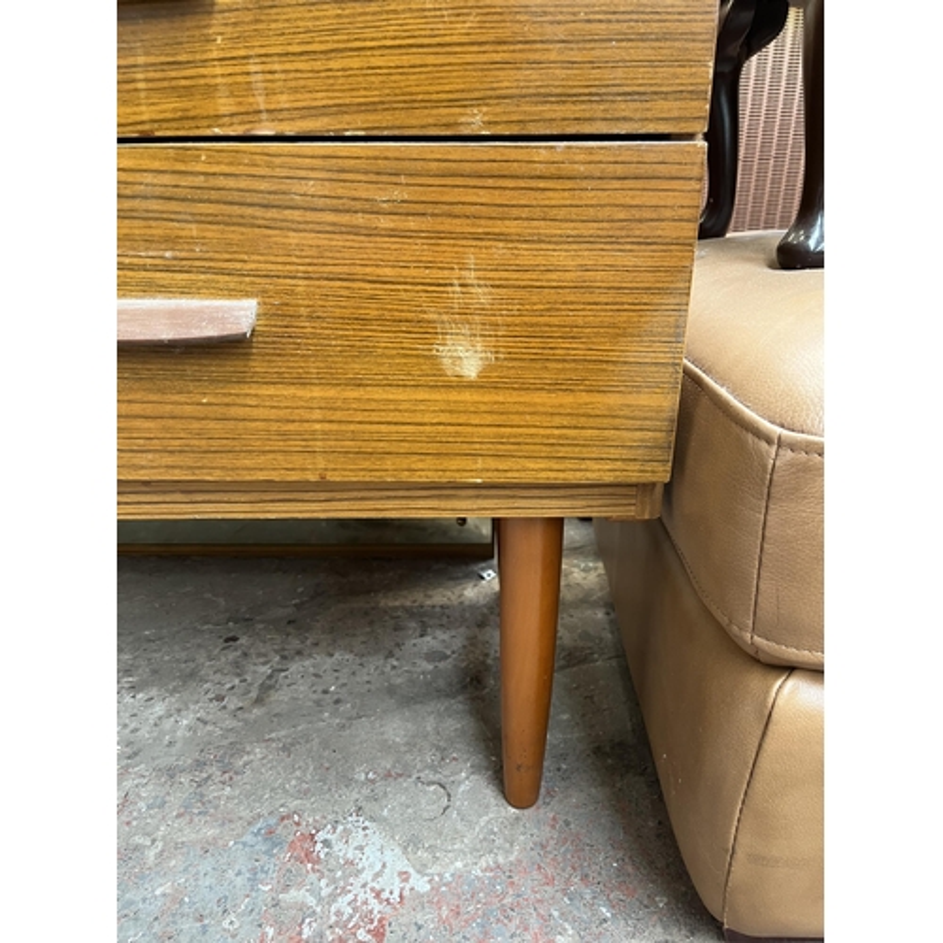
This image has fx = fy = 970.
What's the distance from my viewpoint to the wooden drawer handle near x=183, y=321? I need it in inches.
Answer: It's about 20.1 inches away.
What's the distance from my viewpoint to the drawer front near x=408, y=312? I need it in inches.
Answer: It's about 20.4 inches away.
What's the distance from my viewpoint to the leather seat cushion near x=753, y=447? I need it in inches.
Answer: It's about 19.0 inches away.
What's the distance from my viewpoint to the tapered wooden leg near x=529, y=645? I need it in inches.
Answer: It's about 25.4 inches away.
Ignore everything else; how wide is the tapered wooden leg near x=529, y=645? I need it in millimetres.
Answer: Something like 35 millimetres.
